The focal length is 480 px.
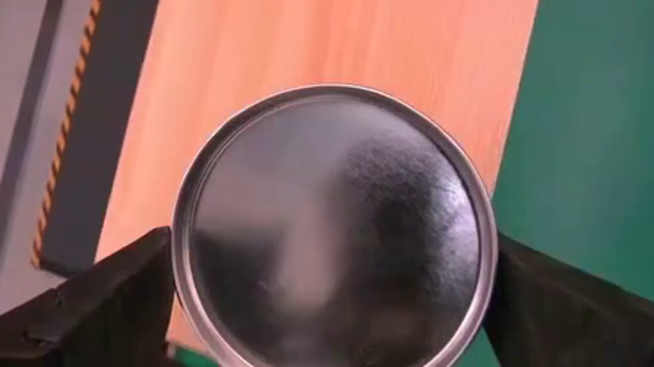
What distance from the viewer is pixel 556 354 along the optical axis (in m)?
0.081

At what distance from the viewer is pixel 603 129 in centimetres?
34.6

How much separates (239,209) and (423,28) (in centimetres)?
16.7

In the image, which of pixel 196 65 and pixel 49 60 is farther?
pixel 49 60

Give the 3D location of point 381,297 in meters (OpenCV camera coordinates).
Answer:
(0.010, 0.023, 0.096)

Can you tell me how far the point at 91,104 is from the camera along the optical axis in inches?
53.67

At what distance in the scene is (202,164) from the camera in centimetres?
10.1

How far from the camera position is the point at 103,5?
135.9cm

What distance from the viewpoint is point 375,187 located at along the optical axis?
0.099m

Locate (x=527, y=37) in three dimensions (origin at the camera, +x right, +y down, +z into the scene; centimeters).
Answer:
(9.1, -6.7, 22.2)

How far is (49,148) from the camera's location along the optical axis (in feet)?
4.576

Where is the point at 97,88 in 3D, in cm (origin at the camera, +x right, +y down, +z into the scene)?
(-69.6, -28.8, 136.1)

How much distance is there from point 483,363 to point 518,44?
0.234 metres

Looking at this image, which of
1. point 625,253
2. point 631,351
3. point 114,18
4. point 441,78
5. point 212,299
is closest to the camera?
point 631,351

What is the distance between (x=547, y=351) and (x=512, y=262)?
0.016 metres

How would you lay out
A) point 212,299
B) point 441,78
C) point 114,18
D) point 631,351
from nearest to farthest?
1. point 631,351
2. point 212,299
3. point 441,78
4. point 114,18

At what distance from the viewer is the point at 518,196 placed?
0.356 meters

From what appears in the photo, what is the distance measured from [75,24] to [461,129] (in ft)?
4.971

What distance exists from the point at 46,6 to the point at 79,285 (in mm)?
1697

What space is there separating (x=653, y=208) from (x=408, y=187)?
0.313 metres

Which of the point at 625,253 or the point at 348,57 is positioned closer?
the point at 348,57

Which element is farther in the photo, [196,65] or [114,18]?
[114,18]

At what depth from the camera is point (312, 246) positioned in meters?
0.099
